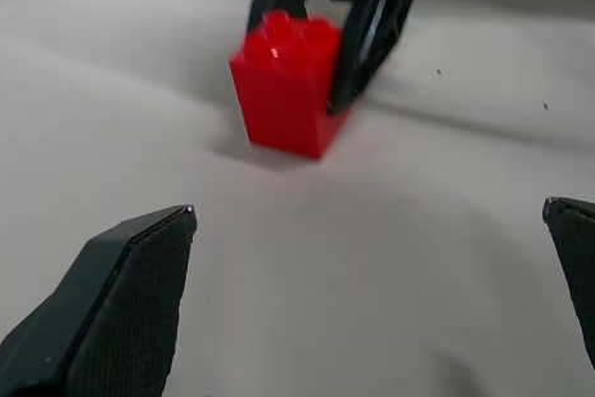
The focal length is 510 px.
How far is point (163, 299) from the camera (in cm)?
8.4
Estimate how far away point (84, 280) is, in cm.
6.8
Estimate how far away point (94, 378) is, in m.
0.06
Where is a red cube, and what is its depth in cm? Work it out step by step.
Location: (282, 67)
Edges: (281, 10), (295, 153)
Size in pixels = √((295 - 281)² + (153 - 10)²) = 144 px
True size ≈ 5.2 cm
Distance from the camera = focal length × true size / size in pixels = 510 × 5.2 / 144 = 18.4 cm
